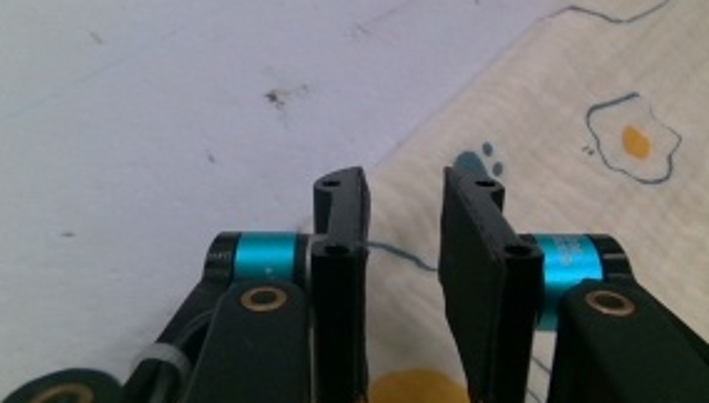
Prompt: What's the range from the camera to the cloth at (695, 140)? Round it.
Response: 17 cm.

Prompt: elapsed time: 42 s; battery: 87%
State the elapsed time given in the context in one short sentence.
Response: The elapsed time is 42 s.

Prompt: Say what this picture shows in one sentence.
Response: A black gripper with two jaws and shiny blue parts is held over a pale surface partly covered by a cream cloth with a printed pattern.

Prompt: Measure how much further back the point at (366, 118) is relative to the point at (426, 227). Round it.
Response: 3 cm.

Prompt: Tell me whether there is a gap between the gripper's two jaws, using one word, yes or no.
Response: Yes

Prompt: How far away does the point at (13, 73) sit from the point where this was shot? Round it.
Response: 15 cm.

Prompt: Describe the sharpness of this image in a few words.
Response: Slightly soft and grainy.

